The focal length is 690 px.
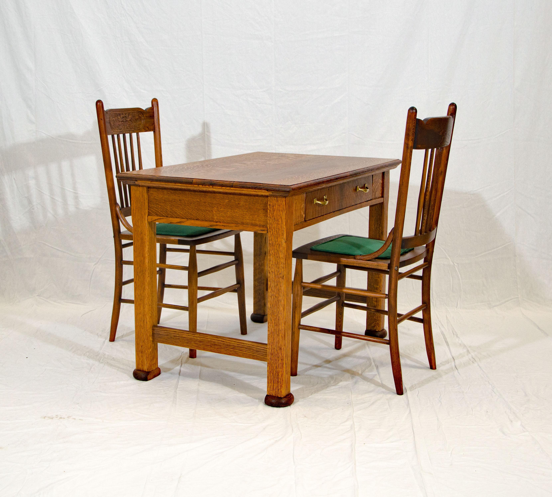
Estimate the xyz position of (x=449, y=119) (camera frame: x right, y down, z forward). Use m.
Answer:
(0.69, -0.51, 2.75)

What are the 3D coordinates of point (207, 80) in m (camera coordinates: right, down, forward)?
(-0.41, -1.00, 4.13)

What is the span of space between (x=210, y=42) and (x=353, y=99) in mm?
912

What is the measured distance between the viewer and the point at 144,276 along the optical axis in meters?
2.89

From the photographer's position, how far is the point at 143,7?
13.4 feet

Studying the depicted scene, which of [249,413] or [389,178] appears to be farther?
[389,178]

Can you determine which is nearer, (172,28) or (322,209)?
(322,209)

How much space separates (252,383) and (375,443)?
2.37 feet

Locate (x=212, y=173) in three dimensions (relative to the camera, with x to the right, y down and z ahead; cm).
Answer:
(-26, -31, 281)

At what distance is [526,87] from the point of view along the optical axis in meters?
3.87

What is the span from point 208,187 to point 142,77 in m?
1.81

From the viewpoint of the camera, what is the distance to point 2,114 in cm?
419

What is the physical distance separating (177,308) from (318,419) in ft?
3.13

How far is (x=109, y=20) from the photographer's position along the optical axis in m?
4.10

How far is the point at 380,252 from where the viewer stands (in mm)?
2779

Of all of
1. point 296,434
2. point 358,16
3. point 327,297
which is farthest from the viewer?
point 358,16

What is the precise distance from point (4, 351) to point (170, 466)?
1542mm

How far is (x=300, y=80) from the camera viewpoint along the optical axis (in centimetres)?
405

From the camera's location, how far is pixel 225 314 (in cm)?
403

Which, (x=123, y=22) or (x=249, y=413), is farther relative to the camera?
(x=123, y=22)

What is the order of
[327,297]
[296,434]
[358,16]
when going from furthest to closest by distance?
[358,16] > [327,297] > [296,434]

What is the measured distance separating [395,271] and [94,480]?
1356mm

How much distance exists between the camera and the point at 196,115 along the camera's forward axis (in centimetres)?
416
